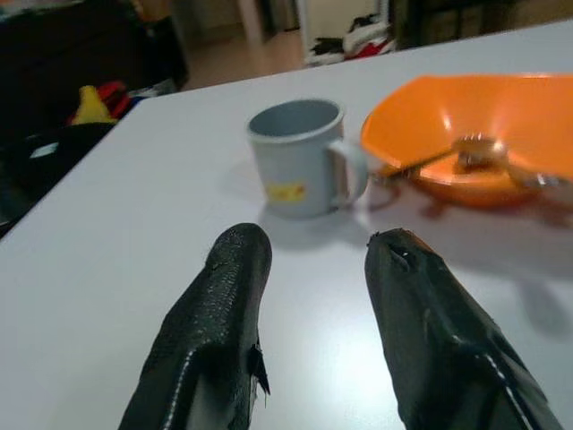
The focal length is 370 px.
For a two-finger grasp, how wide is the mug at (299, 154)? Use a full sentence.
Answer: The estimated width of the mug at (299, 154) is 0.081 m.
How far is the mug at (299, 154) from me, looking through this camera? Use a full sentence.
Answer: From the lens, the mug at (299, 154) is about 0.276 m away.
